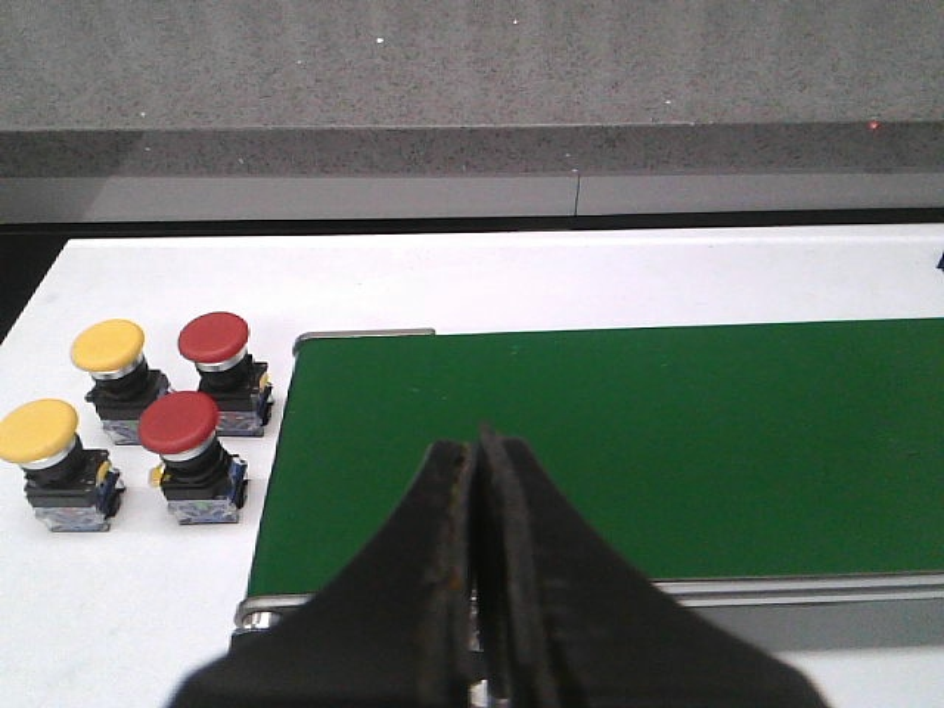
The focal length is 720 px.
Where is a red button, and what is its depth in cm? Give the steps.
Location: (179, 421)
Endpoints: (140, 423), (217, 423)
Size in the image = 217 - 140 = 77 px
True size ≈ 3.6 cm
Distance from the camera = focal length · true size / size in the image = 720 · 3.6 / 77 = 33.7 cm
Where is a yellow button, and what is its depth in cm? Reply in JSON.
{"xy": [37, 431], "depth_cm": 35.1}
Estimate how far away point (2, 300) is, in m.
0.55
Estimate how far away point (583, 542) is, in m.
0.08
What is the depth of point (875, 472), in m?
0.33
